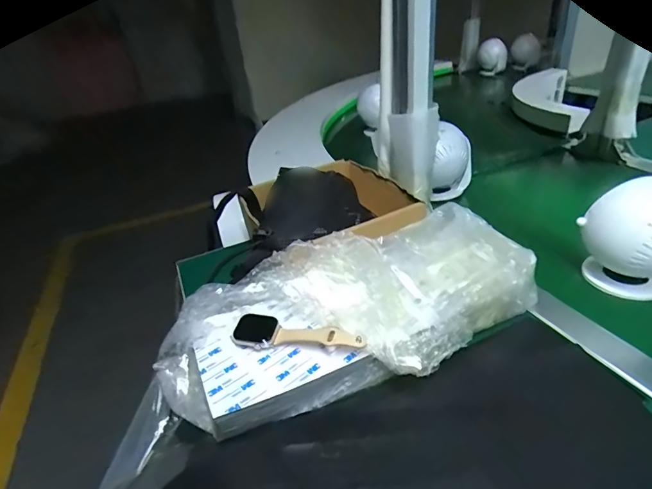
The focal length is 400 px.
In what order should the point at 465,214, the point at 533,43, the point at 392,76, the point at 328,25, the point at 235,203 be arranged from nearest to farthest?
the point at 465,214
the point at 392,76
the point at 235,203
the point at 328,25
the point at 533,43

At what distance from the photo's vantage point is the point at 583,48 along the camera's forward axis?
4.490 feet

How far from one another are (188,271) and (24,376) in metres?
1.212

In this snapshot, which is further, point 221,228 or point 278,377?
point 221,228

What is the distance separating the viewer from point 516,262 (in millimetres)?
396

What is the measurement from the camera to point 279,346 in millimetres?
382

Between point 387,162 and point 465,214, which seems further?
point 387,162

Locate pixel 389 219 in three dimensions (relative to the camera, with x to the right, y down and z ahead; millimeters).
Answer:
(78, -30, 490)

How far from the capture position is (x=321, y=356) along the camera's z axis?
37.2 centimetres

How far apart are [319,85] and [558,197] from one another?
0.857 metres

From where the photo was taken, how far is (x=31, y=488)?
1394 mm

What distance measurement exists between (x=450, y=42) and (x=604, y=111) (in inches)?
45.91

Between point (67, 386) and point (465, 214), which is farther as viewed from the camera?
point (67, 386)

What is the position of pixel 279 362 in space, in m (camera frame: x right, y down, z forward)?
(-0.043, 0.110, 0.370)

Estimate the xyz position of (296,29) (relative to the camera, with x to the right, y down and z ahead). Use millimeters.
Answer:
(-78, -564, 1045)

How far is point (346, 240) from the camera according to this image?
44.6 cm

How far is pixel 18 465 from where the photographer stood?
1.367m

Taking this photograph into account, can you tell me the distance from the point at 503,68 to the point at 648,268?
1.462 m

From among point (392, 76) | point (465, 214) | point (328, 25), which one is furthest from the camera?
point (328, 25)

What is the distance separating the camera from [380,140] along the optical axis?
60.9cm

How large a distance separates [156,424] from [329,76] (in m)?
1.249

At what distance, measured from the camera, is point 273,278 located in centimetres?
41.5

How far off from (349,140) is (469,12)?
849 millimetres
